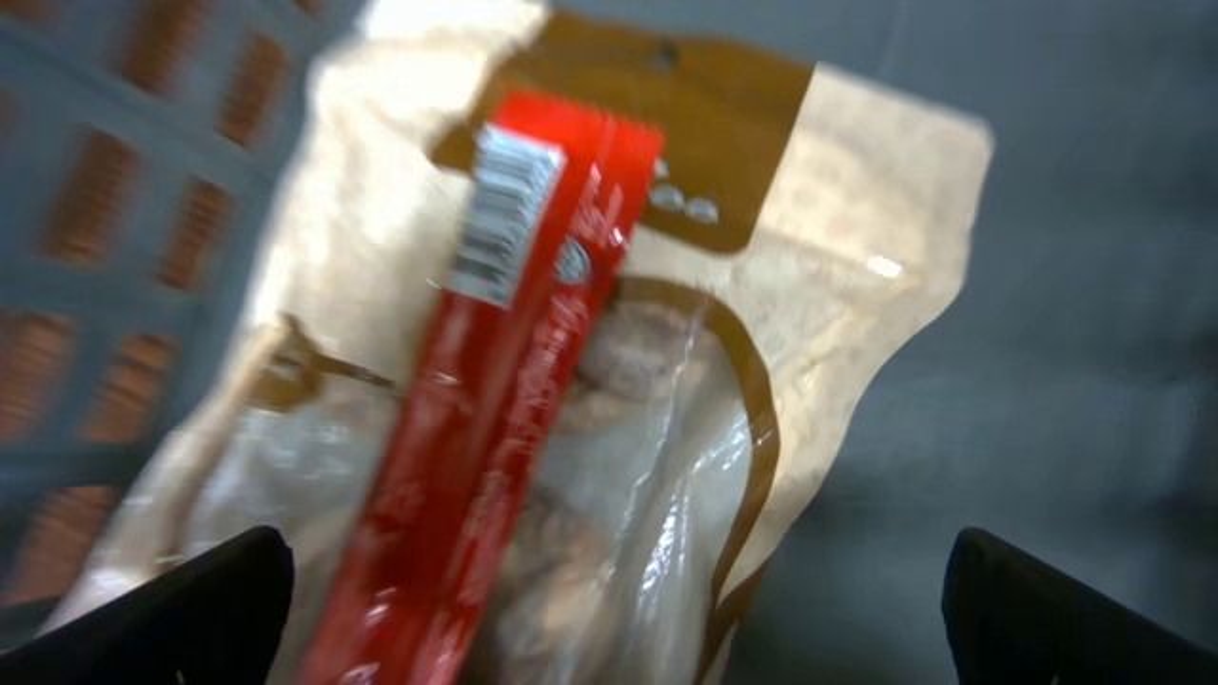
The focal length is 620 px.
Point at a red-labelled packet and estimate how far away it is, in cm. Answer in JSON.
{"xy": [568, 158], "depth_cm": 11.8}
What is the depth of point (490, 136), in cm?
12.0
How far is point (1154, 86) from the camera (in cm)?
13.7
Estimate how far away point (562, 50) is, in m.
0.14
